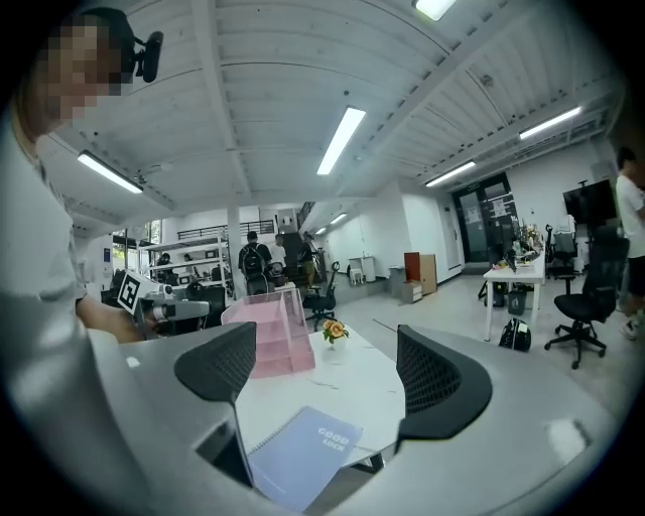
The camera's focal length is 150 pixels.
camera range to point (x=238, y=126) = 1.41 metres
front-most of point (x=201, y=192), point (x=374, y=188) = Point (x=201, y=192)
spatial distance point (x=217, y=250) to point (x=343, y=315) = 2.78 metres
